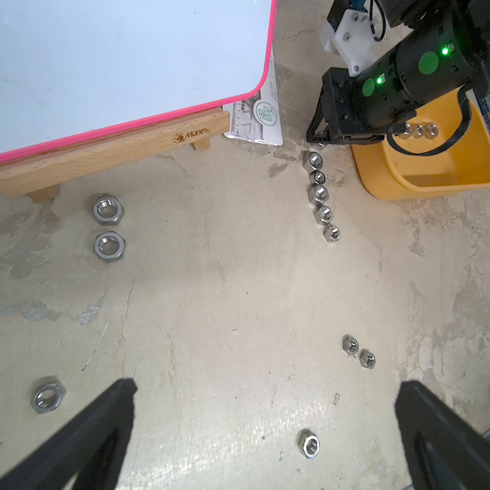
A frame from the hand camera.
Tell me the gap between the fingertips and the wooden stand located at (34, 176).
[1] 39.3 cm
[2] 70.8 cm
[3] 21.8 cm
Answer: 3
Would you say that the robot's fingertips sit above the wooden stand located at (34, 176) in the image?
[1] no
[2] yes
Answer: 1
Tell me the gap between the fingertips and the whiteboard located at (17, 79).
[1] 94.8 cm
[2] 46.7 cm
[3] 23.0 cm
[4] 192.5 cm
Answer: 3
